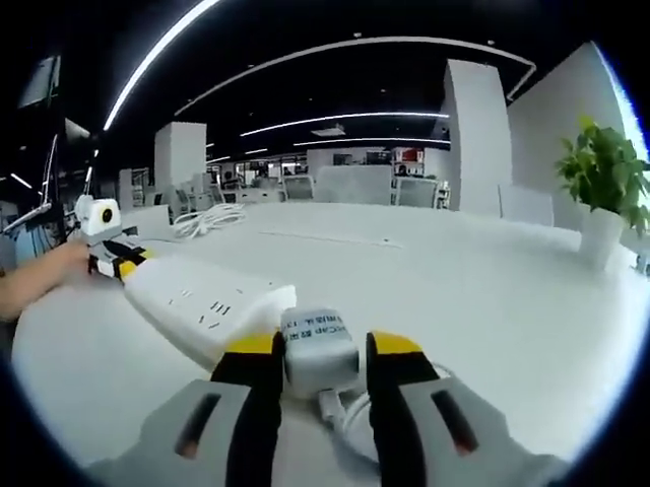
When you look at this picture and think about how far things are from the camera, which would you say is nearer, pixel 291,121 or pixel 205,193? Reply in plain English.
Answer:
Pixel 205,193 is closer to the camera.
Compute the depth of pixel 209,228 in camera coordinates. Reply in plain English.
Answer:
0.5 meters, roughly.
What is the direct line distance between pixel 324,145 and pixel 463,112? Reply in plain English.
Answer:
Estimated: 3.5 meters.
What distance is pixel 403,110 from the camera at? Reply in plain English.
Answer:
About 3.7 meters.
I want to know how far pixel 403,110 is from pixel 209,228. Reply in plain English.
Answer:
roughly 4.6 meters
